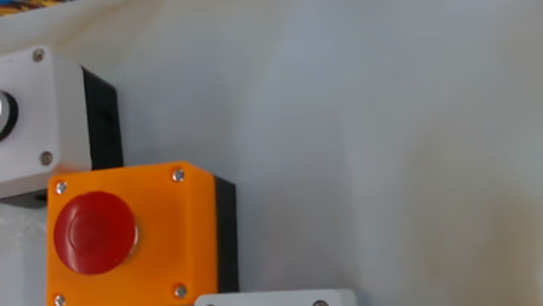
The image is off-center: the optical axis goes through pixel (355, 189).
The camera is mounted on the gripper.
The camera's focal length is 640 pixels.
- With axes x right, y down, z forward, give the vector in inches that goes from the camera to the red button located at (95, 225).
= (-4.9, 0.7, 12.1)
